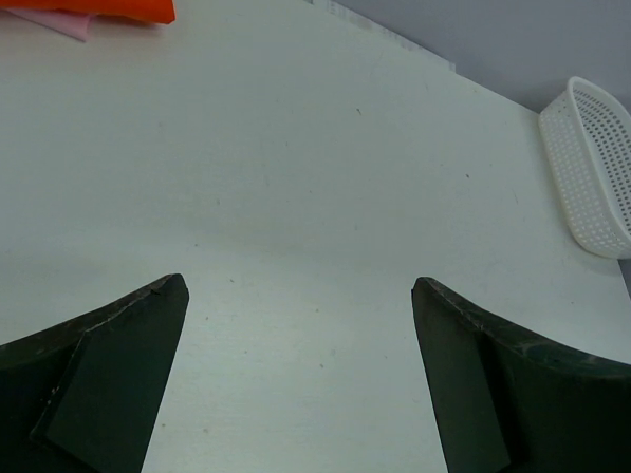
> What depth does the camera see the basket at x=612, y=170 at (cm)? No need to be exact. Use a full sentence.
From where the picture was taken, the basket at x=612, y=170 is about 86 centimetres away.
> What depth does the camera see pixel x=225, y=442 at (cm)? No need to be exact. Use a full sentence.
From where the picture was taken, pixel x=225, y=442 is about 34 centimetres away.
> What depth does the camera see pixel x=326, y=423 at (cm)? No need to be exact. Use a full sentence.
From where the picture was taken, pixel x=326, y=423 is about 39 centimetres away.
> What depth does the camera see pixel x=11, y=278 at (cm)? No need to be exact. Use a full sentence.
From where the picture was taken, pixel x=11, y=278 is about 31 centimetres away.
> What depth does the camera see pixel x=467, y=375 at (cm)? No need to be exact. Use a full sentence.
From where the picture was taken, pixel x=467, y=375 is about 10 centimetres away.
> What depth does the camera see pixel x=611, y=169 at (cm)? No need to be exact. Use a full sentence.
From where the picture was taken, pixel x=611, y=169 is about 86 centimetres away.
